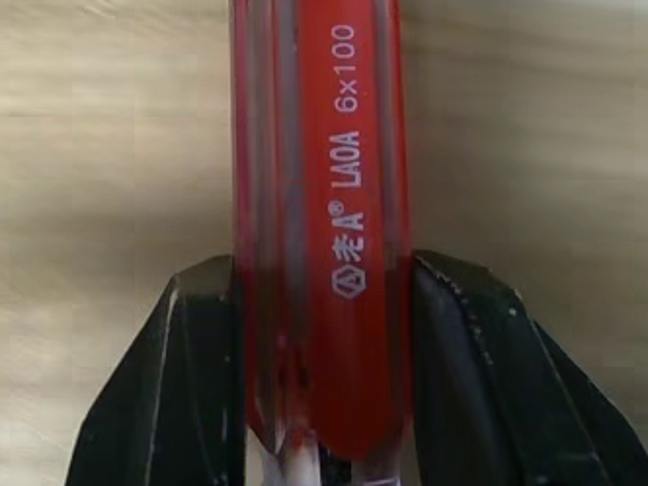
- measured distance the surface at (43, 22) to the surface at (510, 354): 8.5 cm.
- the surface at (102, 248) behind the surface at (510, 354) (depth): 3.5 cm.
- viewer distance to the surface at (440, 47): 12.3 cm.
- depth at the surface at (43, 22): 11.5 cm.
